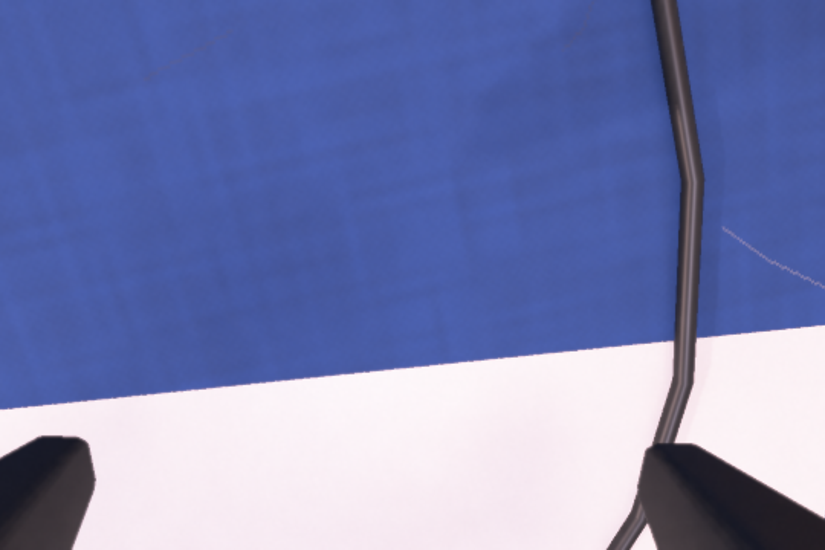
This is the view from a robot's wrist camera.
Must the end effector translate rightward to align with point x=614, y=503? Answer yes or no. Yes.
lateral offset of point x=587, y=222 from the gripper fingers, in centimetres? The arm's lateral step to align the jaws with point x=587, y=222 is 5 cm to the right.
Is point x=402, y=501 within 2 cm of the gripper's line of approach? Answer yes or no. No.
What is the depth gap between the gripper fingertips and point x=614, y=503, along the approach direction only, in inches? The fingertips would draw even with point x=614, y=503 after a forward move of 2 in.
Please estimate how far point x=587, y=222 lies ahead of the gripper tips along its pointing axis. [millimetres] Point x=587, y=222 lies ahead of the gripper tips, along the gripper axis, by 61 mm.
